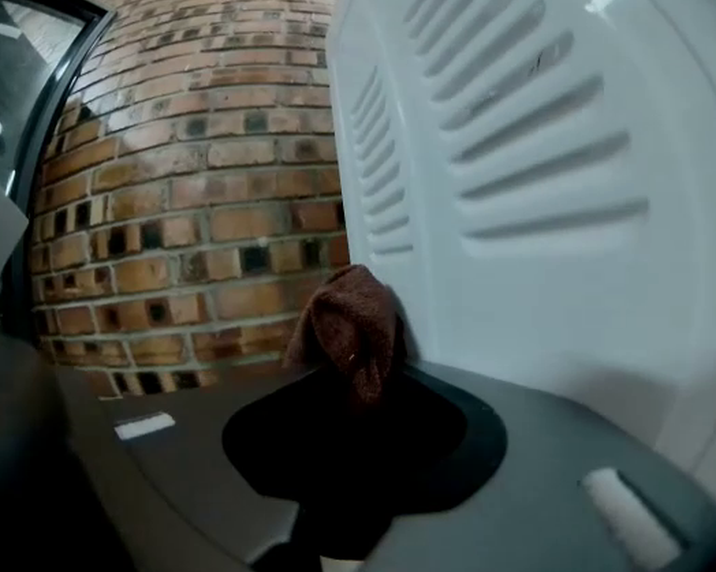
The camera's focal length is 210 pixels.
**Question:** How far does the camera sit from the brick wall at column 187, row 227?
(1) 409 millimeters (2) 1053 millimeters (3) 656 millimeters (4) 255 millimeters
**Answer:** 4

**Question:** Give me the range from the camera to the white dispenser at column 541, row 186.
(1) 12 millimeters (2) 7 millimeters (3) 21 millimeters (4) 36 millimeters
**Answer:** 4

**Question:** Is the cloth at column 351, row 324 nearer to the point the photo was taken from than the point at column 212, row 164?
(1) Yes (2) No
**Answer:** 1

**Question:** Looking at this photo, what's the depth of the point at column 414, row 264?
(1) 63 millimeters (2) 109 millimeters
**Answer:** 2

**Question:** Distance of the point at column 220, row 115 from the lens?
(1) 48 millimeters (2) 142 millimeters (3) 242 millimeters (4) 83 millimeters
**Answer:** 3

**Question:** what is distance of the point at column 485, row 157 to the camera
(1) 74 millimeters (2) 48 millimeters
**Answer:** 2

